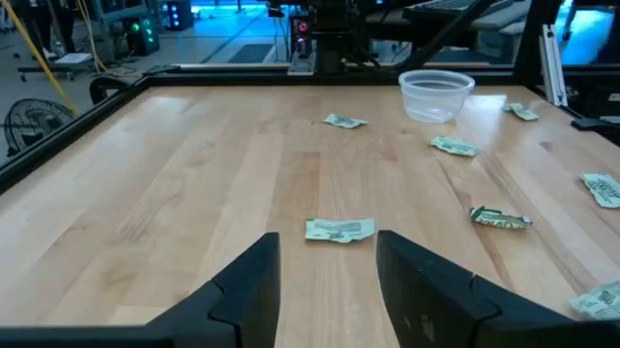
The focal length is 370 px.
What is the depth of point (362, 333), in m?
0.237
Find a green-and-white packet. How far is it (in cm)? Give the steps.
Position in the image: (338, 231)
Opposite edges: (305, 231), (373, 230)
Size in the image = √((373 - 305)² + (231 - 230)²) = 68 px
Real size ≈ 6.0 cm
Distance from the camera = focal length × real size / size in the image = 370 × 6.0 / 68 = 32.6 cm
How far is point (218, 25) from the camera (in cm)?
593.9
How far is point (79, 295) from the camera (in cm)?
27.0
